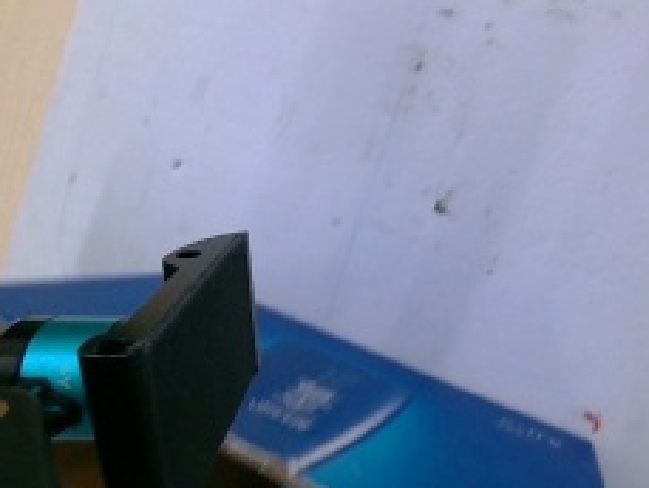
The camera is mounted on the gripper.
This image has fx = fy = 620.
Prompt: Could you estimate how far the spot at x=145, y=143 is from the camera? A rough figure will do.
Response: approx. 38 centimetres

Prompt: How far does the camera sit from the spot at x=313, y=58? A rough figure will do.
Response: approx. 35 centimetres

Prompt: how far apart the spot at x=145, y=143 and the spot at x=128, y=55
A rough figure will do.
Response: approx. 5 centimetres

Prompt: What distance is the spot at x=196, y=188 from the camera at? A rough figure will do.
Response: approx. 37 centimetres

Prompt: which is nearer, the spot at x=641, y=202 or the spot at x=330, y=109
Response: the spot at x=641, y=202

